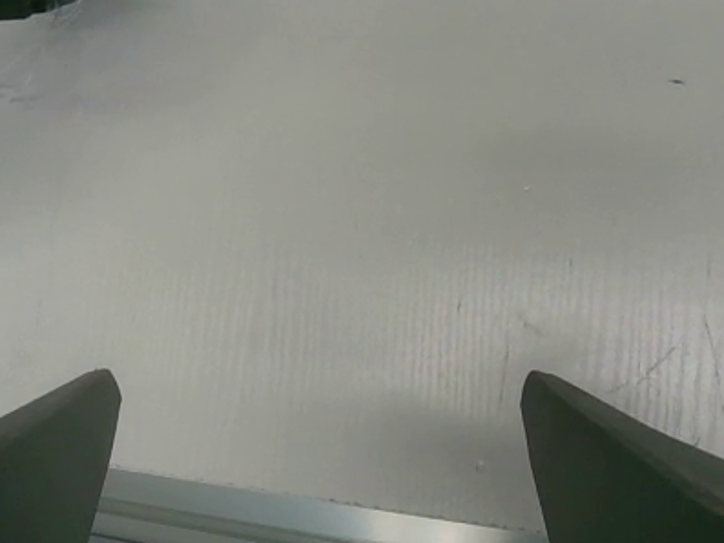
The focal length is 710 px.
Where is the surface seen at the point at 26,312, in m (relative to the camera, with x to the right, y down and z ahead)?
(-0.169, 0.021, 0.347)

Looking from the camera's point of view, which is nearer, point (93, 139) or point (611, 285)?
point (611, 285)

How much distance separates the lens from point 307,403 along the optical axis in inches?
12.02

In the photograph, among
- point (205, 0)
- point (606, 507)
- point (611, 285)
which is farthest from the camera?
point (205, 0)

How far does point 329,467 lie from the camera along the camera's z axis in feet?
0.982

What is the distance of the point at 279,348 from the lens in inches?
12.27

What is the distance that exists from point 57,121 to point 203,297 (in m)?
0.126

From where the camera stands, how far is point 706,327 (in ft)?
0.895

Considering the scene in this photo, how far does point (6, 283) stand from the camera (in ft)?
1.156

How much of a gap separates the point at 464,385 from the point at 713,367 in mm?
92

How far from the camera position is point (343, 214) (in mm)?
313

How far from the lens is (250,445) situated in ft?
1.014

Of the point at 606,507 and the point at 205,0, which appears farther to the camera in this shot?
the point at 205,0

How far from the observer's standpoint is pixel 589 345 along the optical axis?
28.1 centimetres

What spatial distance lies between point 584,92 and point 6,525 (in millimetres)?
268

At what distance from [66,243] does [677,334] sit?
0.279 m

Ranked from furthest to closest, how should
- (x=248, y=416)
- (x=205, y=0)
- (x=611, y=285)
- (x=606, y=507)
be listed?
(x=205, y=0), (x=248, y=416), (x=611, y=285), (x=606, y=507)

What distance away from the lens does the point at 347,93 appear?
1.053ft

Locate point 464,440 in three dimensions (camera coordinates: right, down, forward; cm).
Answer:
(4.1, 6.8, 28.8)

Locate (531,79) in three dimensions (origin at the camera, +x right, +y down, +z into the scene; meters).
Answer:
(0.070, -0.079, 0.302)

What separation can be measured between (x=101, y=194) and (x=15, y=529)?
27.2cm

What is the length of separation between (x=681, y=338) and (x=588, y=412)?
0.592 ft
